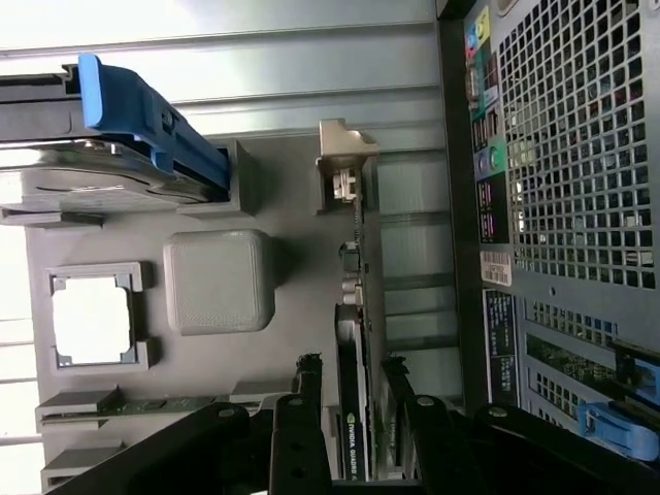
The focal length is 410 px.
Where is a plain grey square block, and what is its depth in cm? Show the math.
Position in the image: (219, 282)
Edge pixels: (165, 285), (272, 279)
Span in the image = √((272 - 165)² + (285 - 279)²) = 107 px
Real span ≈ 2.9 cm
Depth = focal length · real span / span in the image = 410 · 2.9 / 107 = 11.1 cm
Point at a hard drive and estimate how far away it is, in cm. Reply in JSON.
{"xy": [93, 175], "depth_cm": 12.4}
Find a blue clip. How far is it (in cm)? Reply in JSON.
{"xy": [156, 114], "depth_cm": 11.2}
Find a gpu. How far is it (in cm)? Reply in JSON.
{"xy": [358, 267], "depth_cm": 17.8}
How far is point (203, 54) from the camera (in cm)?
25.1
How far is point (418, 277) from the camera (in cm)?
25.7
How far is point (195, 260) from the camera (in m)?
0.109
